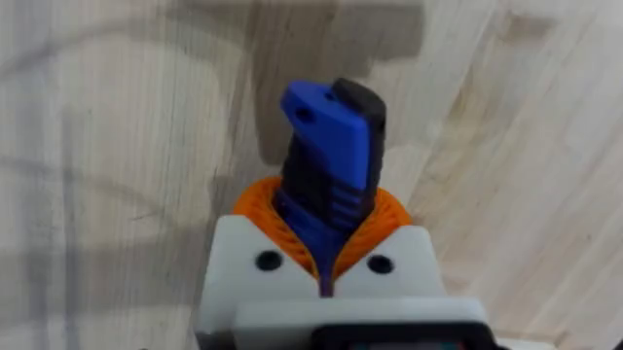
**Question:** Is the gap between the camera and point (373, 322) smaller than 5 cm?
**Answer:** no

**Question:** What's the distance to point (71, 286) from the camera position?
**Answer:** 25.5 cm

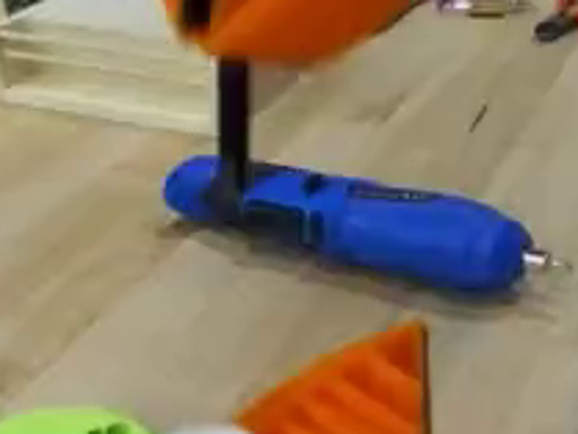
**Question:** Is the gap between the camera and the thin black screw at (230, 125) smaller than 8 cm?
**Answer:** no

**Question:** What's the distance to point (463, 280) from the camera position?
**Answer:** 48.4 cm

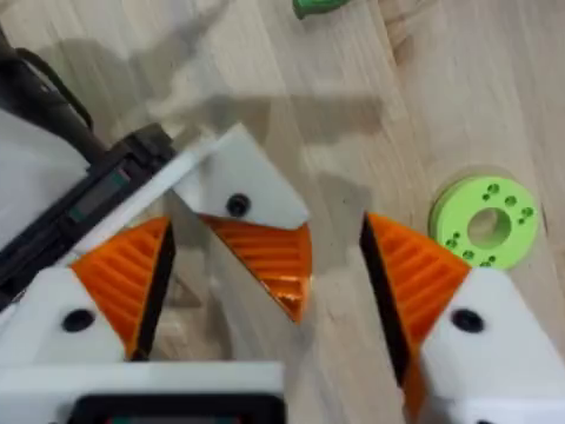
**Question:** Is the gap between the camera and the flat lime-green disc at (485, 220) smaller than 97 cm?
**Answer:** yes

**Question:** What's the distance to point (274, 337) from the camera position?
**Answer:** 40.8 cm

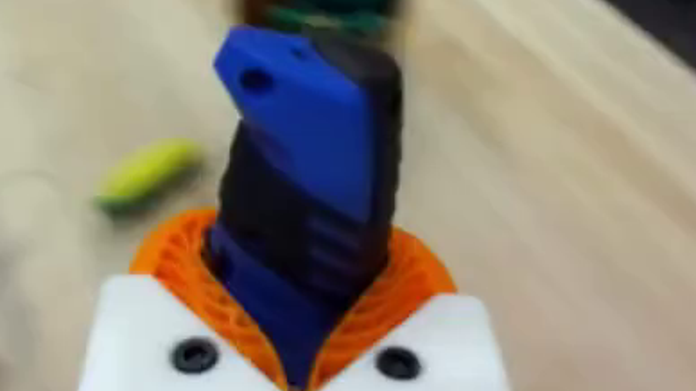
**Question:** Is the gap between the camera and the vegetable at (147, 173) smaller than 110 cm?
**Answer:** yes

**Question:** What's the distance to point (626, 271) from the camera position?
**Answer:** 48.3 cm

